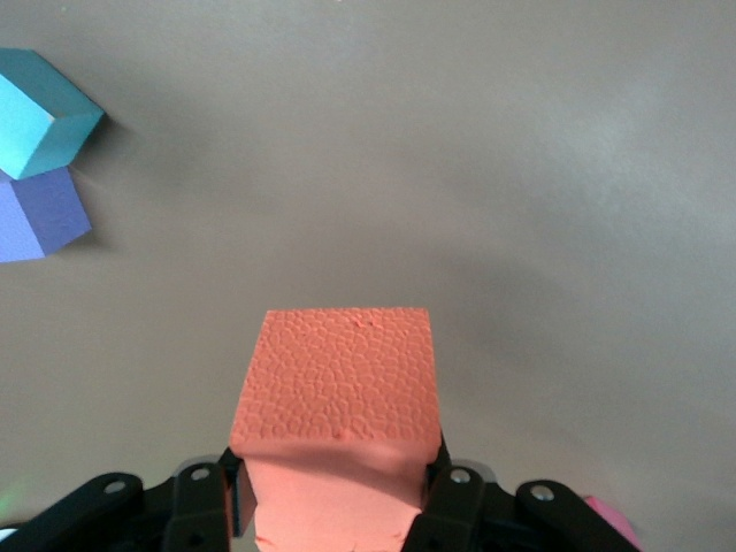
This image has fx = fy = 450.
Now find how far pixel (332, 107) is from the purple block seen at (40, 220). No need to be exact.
approx. 24 centimetres
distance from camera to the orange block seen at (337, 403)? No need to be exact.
approx. 13 centimetres
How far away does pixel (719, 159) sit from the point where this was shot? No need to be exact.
approx. 36 centimetres
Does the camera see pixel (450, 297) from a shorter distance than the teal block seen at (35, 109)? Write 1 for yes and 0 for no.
0
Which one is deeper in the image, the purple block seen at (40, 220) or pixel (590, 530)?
the purple block seen at (40, 220)
